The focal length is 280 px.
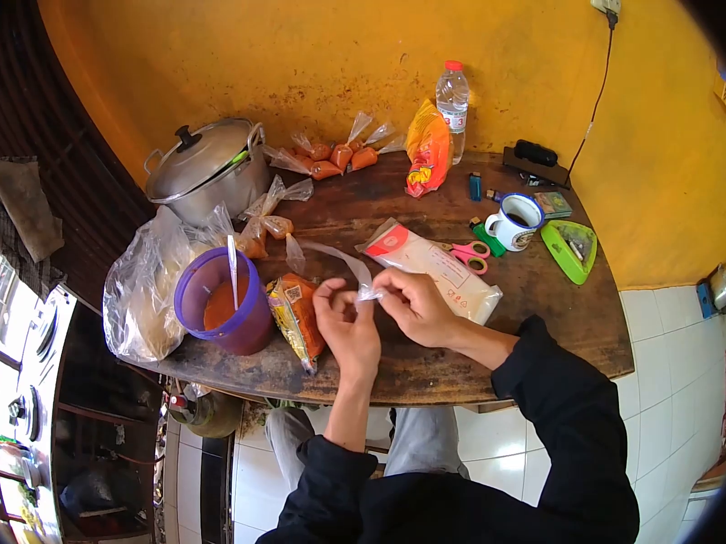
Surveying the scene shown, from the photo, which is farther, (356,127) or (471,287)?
(356,127)

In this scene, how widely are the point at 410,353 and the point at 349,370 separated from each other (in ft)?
0.325

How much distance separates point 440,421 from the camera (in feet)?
1.604

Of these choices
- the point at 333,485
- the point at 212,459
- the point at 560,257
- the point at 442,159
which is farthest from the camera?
the point at 212,459

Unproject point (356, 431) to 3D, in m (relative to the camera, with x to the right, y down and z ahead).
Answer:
(-0.005, 0.189, 0.292)

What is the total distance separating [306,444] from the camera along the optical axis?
0.293 metres

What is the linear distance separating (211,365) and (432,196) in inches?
18.75

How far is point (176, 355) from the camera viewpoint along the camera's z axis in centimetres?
37.8

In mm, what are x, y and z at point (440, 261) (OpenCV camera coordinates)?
(111, -16, 393)

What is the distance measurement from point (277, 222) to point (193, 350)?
259 millimetres

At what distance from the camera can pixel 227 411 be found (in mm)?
886

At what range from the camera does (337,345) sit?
11.96 inches

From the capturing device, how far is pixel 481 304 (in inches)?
14.29

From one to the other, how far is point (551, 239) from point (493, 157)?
0.251 meters

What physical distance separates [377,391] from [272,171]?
463 millimetres

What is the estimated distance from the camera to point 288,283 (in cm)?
31.7

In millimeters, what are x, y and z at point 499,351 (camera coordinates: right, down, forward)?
(161, 92, 291)

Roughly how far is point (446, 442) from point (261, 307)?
0.429 m

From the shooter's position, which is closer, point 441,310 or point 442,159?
point 441,310

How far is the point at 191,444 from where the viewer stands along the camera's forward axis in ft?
3.077

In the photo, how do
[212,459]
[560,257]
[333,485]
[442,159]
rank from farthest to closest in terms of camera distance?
[212,459] > [442,159] > [560,257] > [333,485]

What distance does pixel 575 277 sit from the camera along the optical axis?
36.9 centimetres

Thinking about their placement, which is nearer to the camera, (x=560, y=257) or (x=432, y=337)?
(x=432, y=337)
